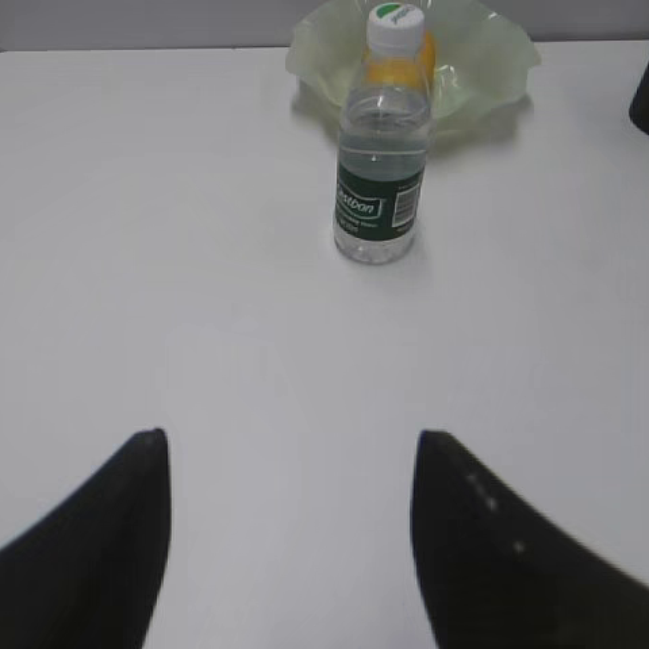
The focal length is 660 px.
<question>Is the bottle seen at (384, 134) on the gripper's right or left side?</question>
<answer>Right.</answer>
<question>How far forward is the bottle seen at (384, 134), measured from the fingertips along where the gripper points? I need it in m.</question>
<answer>0.315 metres.</answer>
